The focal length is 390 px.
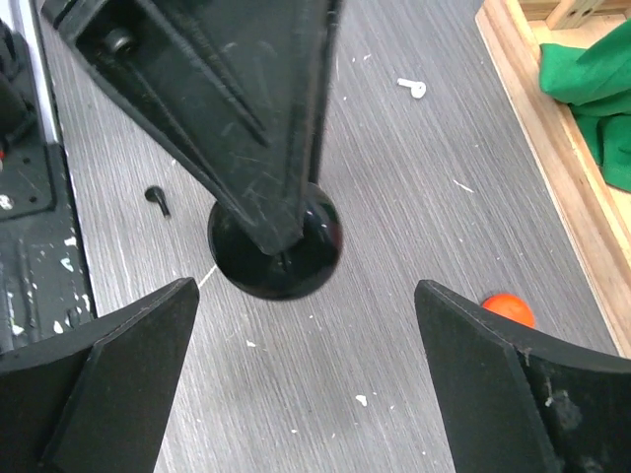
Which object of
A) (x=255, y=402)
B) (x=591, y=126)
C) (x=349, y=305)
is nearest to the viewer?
(x=255, y=402)

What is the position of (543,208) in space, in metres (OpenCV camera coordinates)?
(0.252, -0.035, 0.415)

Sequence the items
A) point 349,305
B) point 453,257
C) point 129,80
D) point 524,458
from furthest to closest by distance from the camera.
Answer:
point 453,257
point 349,305
point 129,80
point 524,458

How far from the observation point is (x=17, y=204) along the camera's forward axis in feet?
1.095

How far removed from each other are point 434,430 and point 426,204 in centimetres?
21.2

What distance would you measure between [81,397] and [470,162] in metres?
0.425

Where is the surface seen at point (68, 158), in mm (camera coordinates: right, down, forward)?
(-228, -78, 362)

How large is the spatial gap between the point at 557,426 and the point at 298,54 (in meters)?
0.094

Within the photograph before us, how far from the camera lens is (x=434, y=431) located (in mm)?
332

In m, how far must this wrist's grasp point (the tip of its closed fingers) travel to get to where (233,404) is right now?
0.213

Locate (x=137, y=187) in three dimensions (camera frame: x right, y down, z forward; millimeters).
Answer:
(-162, -50, 362)

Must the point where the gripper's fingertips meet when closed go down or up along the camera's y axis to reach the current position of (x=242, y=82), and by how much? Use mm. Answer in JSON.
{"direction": "up", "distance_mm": 60}

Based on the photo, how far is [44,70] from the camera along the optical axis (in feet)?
1.257

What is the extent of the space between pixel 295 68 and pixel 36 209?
33.5 cm

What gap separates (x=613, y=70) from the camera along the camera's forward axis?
1.038 feet

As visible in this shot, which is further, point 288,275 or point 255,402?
point 255,402

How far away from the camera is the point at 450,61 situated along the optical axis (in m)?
0.459

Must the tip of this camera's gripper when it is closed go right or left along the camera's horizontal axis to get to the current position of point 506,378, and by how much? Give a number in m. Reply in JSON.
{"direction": "right", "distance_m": 0.043}

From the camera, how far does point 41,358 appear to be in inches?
2.94

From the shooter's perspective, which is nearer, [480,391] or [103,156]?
[480,391]

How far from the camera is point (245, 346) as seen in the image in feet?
1.090

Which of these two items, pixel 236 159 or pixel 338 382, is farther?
pixel 338 382

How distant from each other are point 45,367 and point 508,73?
20.41 inches

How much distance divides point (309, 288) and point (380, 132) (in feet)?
1.047

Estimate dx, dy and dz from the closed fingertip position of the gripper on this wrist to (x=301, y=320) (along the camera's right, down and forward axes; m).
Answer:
(-0.006, 0.053, 0.196)

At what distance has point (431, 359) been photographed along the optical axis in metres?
0.130

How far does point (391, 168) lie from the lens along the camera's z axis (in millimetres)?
405
